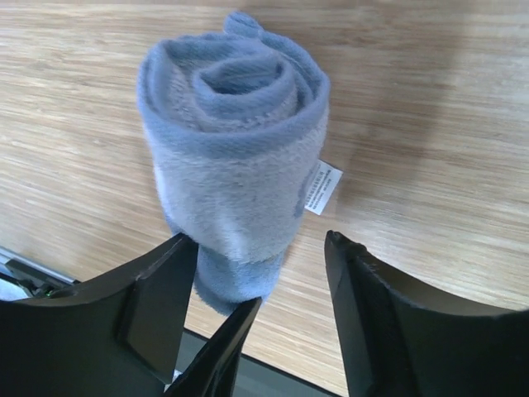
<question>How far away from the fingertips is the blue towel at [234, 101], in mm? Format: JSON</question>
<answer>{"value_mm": 75}</answer>
